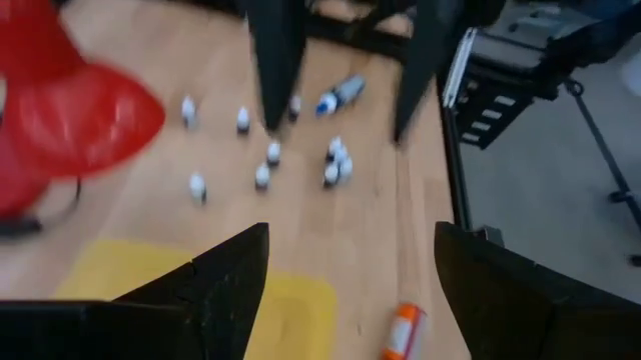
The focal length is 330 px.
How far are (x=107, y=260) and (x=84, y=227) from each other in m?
0.053

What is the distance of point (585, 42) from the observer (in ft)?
1.987

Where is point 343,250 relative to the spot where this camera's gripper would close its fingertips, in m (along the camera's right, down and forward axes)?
(0.016, 0.071, 0.325)

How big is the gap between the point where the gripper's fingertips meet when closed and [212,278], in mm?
54

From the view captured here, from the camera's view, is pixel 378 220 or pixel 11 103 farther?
pixel 378 220

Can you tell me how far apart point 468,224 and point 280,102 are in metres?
0.448

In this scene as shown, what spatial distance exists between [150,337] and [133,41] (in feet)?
2.174

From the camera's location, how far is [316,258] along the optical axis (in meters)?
0.421

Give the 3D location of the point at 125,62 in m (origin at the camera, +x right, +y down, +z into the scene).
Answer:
(-0.330, -0.202, 0.535)

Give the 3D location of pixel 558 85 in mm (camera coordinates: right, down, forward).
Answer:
(511, -214, 698)

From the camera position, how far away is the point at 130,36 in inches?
22.41

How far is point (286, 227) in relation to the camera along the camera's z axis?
1.431ft

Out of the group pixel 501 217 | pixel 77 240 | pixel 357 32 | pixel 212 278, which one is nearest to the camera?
pixel 212 278

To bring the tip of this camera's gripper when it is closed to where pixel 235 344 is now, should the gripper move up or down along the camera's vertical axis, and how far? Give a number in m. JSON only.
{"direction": "down", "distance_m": 0.021}

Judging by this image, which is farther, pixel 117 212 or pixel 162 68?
pixel 162 68

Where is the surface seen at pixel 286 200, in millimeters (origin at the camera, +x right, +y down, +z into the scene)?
(-52, 24, 458)

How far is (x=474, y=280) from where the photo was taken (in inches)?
3.21

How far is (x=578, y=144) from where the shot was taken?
6.694 ft

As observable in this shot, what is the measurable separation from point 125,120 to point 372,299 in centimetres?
33.1

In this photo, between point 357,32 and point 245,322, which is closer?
point 245,322

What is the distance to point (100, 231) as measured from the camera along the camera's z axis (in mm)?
383

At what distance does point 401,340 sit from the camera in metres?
0.355

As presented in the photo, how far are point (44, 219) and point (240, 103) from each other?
0.306 meters

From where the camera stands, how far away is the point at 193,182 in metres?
0.400

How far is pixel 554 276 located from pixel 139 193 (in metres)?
0.453

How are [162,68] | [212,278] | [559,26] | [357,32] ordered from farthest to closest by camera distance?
[559,26]
[357,32]
[162,68]
[212,278]

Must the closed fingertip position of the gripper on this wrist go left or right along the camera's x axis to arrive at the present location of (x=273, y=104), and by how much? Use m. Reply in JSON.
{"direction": "left", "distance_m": 0.029}
